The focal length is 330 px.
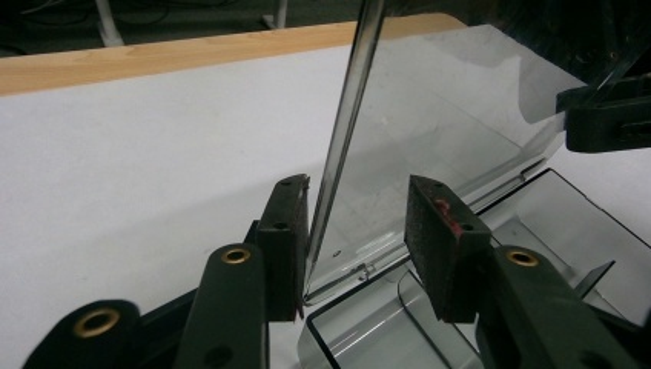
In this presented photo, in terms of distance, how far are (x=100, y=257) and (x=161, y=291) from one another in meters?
0.04

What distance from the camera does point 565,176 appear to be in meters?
0.28

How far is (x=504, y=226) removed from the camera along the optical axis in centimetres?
22.6

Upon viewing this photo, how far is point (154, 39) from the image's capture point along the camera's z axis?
1.43m

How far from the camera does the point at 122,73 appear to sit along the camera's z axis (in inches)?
10.91

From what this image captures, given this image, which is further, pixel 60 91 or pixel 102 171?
pixel 60 91

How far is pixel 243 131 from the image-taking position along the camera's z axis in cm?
23.5

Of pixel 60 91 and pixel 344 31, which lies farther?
pixel 344 31

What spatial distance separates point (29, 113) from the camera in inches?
8.14

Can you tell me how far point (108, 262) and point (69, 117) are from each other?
4.40 inches

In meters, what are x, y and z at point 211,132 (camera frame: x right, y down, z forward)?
(-0.078, -0.036, 0.228)

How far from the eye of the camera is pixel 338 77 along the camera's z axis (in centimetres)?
30.5

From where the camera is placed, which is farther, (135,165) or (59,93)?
(59,93)

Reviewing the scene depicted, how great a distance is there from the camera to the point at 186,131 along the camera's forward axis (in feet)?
0.73

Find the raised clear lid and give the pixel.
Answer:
(462, 129)

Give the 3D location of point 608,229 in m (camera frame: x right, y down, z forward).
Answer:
(0.161, 0.026, 0.189)

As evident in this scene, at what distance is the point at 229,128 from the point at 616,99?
23.0cm

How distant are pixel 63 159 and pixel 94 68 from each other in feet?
0.41
